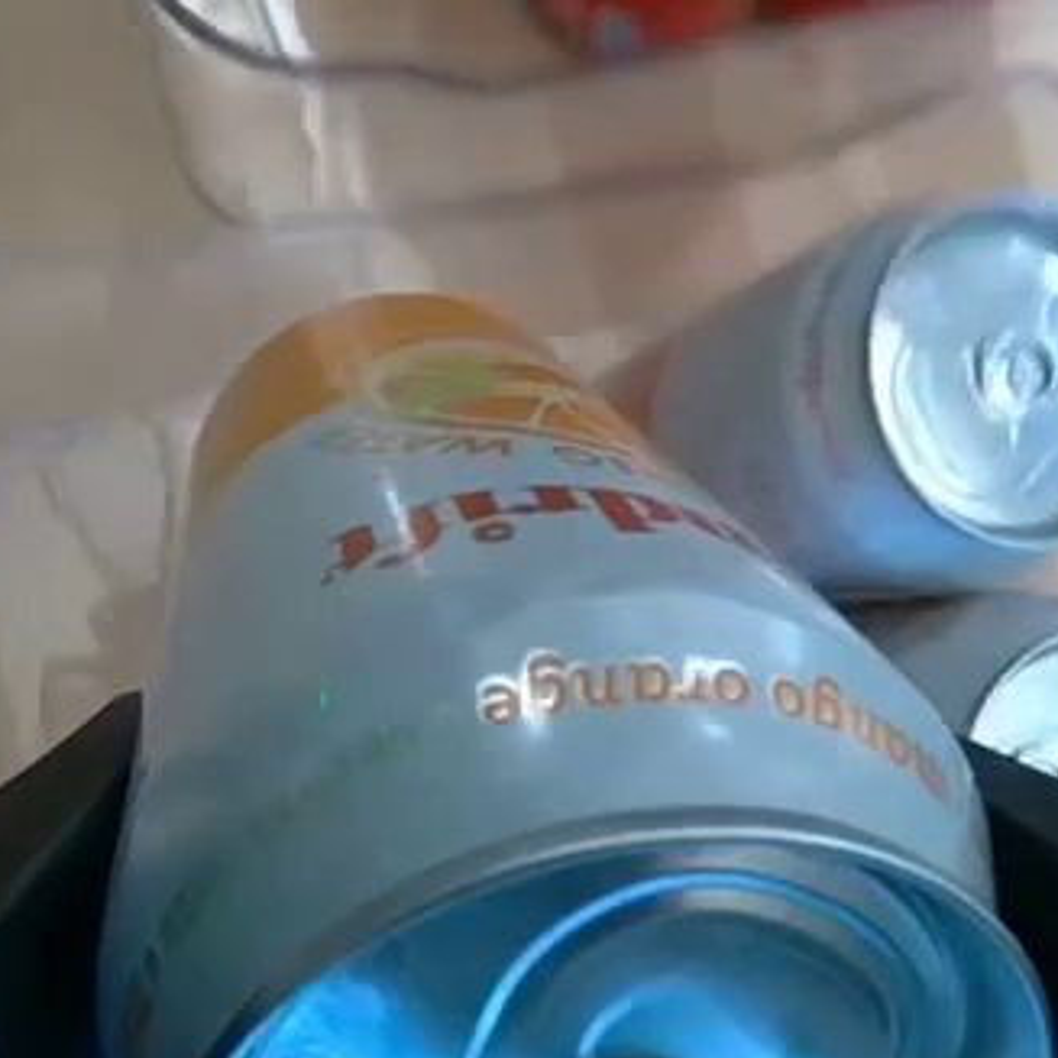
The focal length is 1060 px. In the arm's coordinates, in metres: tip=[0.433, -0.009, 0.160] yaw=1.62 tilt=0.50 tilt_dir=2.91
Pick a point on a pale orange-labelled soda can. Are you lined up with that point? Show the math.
Pale orange-labelled soda can: at (558, 745)
Going straight down, the gripper lands at: (524, 762)
Error right in the picture ≈ -0.010 m, after correcting for the viewing angle (in raw pixels, the point is right of the landing spot)
Error up in the picture ≈ 0.003 m
Picture right, in the arm's axes = (cos(yaw), sin(yaw)) = (cos(1.62), sin(1.62)) = (-0.049, 0.999)
Picture up, in the arm's axes = (-sin(yaw), cos(yaw)) = (-0.999, -0.049)
Move = error right × picture right + error up × picture up = -0.010 × (-0.049, 0.999) + 0.003 × (-0.999, -0.049) = (-0.003, -0.010) m
Goal = tip + move = (0.433, -0.009) + (-0.003, -0.010) = (0.430, -0.019) m
Distance to move = √((-0.003)² + (-0.010)²) = 0.010 m
Lined up (within 0.02 m)? 0.010 < 0.02, so yes
